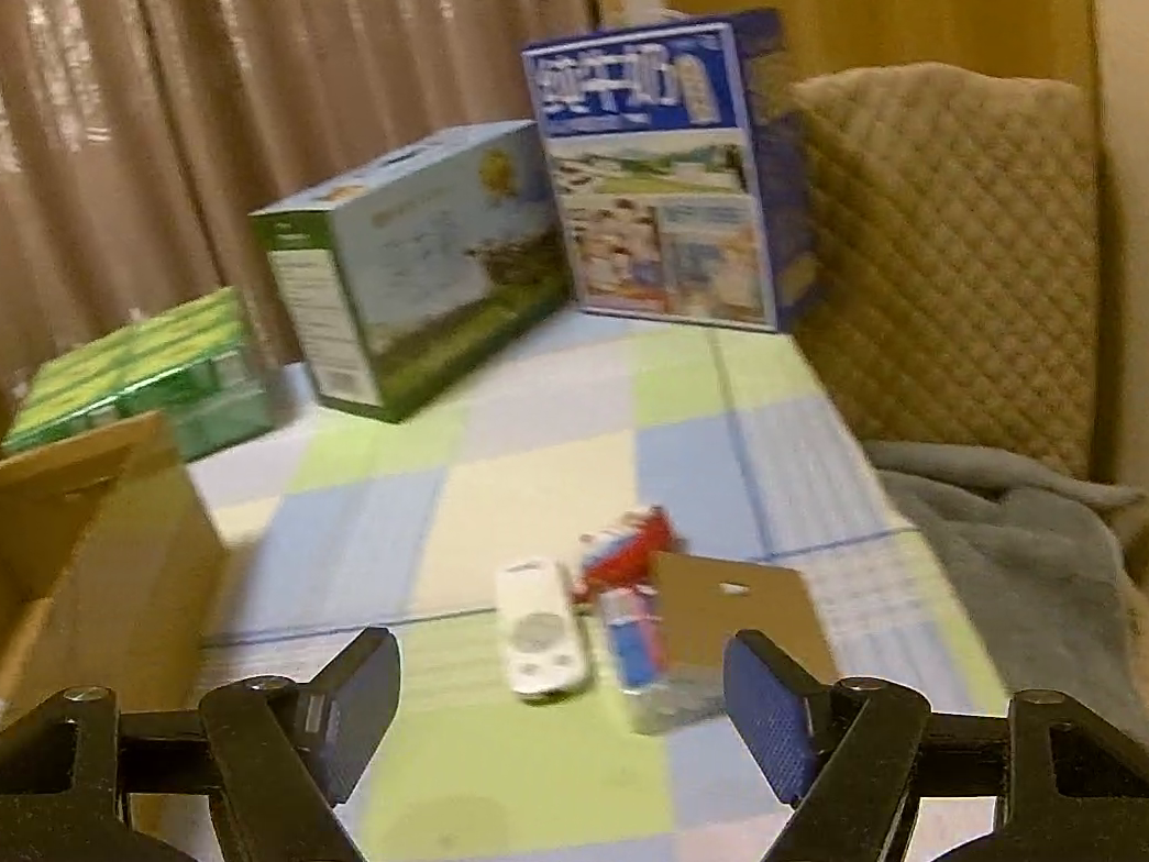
Give your best guess for how wide the white remote is. Tell me briefly. 43 millimetres or so.
Estimate the distance between the camera and the white remote. Tell me briefly. Approximately 430 millimetres.
